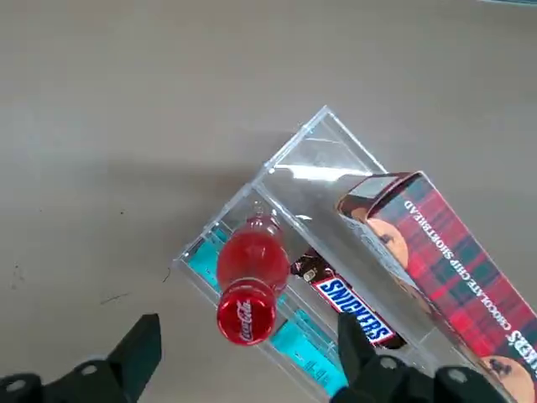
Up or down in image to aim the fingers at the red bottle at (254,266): up
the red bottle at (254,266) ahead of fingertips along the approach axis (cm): 4
